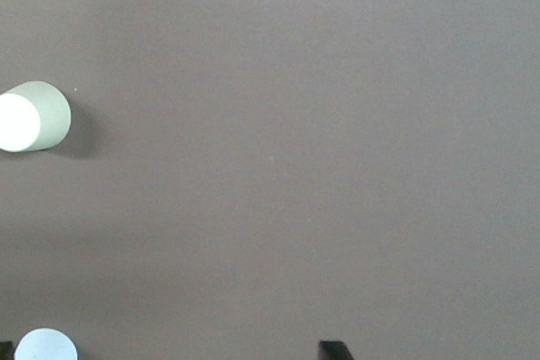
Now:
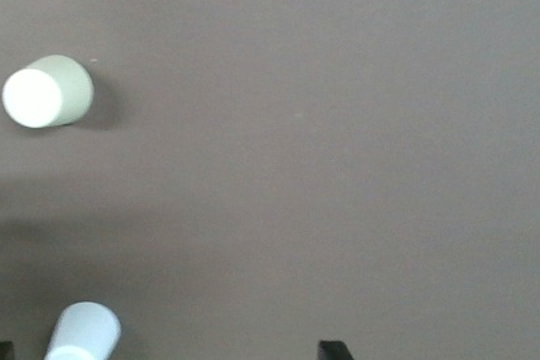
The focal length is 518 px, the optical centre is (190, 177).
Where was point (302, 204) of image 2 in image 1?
[268, 245]
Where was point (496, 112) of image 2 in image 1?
[458, 170]
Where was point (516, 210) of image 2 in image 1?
[473, 264]
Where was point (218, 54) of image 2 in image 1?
[197, 93]
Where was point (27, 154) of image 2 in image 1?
[1, 175]
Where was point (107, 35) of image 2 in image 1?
[91, 66]
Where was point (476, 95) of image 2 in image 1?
[440, 152]
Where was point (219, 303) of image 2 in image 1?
[181, 338]
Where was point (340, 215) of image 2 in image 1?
[305, 258]
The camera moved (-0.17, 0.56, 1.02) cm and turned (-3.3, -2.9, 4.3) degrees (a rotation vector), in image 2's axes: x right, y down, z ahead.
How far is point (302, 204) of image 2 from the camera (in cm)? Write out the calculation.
In image 1: (268, 245)
Lens distortion: small
Without the rotation = (268, 245) rotated by (3.3, 2.9, -4.3) degrees = (298, 208)
Disparity in x = 298 - 302 = -4 px, too small to triangulate
Depth by eye ≈ 59.2 cm
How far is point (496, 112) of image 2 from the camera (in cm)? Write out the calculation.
In image 1: (458, 170)
Lens distortion: small
Without the rotation = (458, 170) rotated by (3.3, 2.9, -4.3) degrees = (491, 118)
Disparity in y = 118 - 112 = 6 px, too small to triangulate
Depth by eye ≈ 55.3 cm
